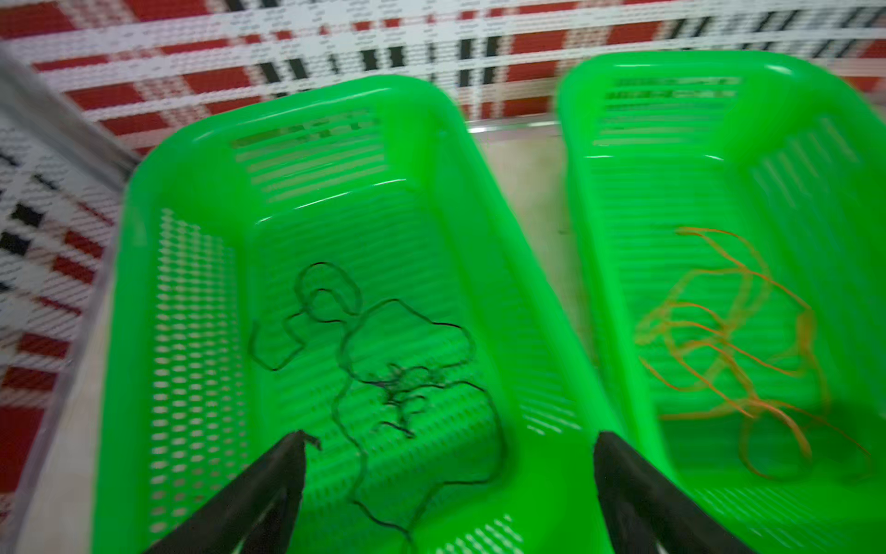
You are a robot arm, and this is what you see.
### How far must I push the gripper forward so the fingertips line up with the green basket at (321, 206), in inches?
Along where the gripper points, the separation between its tips and the green basket at (321, 206) is 10.6 inches.

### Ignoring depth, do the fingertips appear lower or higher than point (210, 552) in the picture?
The fingertips are higher in the picture.

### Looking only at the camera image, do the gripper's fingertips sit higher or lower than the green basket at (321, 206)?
In the camera image, the gripper's fingertips appear lower than the green basket at (321, 206).

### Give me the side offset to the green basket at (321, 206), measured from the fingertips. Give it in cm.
Taken left-right from the claw, the green basket at (321, 206) is located 13.7 centimeters to the left.

